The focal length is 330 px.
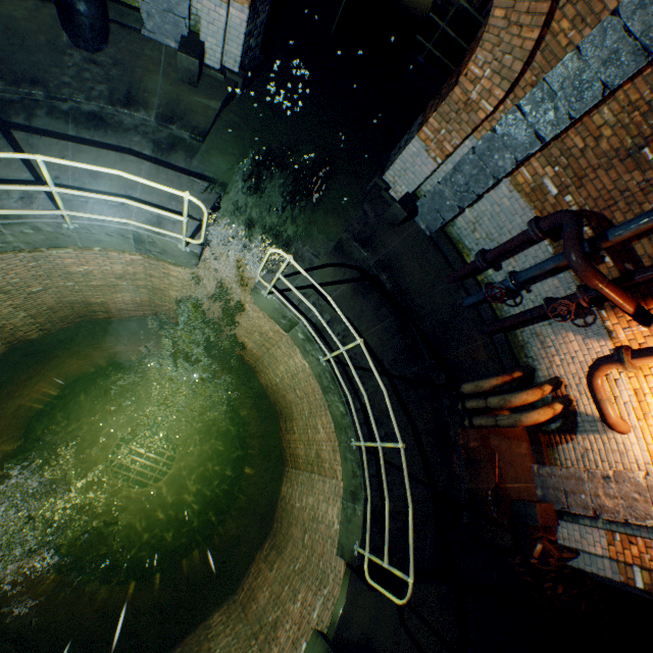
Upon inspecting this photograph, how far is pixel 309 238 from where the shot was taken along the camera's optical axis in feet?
19.9

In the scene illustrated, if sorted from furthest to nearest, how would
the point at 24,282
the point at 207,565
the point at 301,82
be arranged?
the point at 207,565 → the point at 301,82 → the point at 24,282

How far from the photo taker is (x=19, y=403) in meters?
10.1

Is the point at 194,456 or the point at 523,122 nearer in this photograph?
the point at 523,122

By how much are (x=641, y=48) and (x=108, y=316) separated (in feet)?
35.3

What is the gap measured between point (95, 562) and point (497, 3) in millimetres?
17520

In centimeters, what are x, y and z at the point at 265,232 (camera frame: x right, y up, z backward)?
(-111, 172, -595)

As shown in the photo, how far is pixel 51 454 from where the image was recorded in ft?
39.0

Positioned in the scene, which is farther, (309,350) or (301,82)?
(301,82)

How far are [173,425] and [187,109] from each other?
40.7 ft

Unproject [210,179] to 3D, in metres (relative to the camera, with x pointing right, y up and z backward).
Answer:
(-1.97, 2.51, -5.56)

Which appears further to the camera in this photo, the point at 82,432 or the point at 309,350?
the point at 82,432

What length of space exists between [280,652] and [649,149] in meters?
9.07

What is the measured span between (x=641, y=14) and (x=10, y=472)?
17799 millimetres

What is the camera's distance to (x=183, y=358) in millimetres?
13273

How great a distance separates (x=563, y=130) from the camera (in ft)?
14.7

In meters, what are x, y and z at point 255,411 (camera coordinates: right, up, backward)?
(-2.63, -3.16, -12.09)

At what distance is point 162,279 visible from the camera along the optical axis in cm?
682

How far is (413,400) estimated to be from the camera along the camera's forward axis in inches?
231

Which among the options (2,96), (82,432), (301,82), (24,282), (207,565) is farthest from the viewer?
(82,432)

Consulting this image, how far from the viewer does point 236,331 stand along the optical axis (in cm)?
828

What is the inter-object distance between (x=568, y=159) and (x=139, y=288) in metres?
8.20

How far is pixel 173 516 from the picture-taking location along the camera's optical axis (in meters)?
12.9
